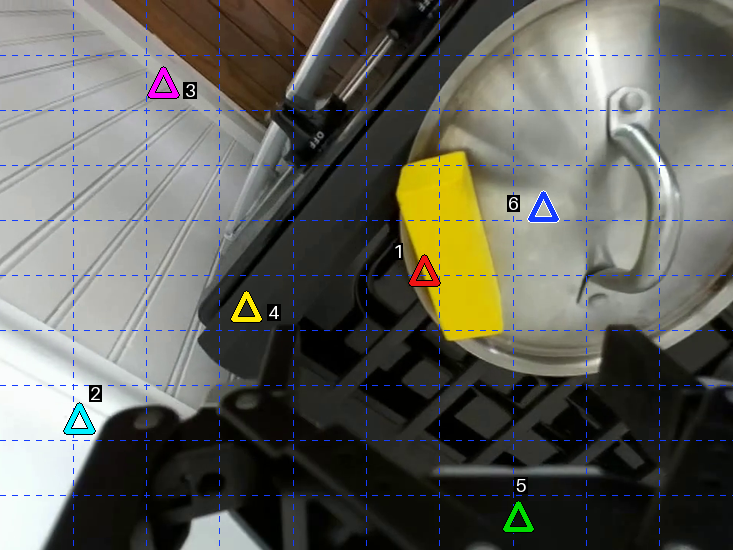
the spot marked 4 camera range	28.1 cm.
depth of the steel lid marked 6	25.9 cm.
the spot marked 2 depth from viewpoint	31.7 cm.
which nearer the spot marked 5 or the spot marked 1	The spot marked 5.
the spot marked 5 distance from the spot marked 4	21.3 cm.
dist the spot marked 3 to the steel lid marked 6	85.9 cm.
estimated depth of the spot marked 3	94.4 cm.
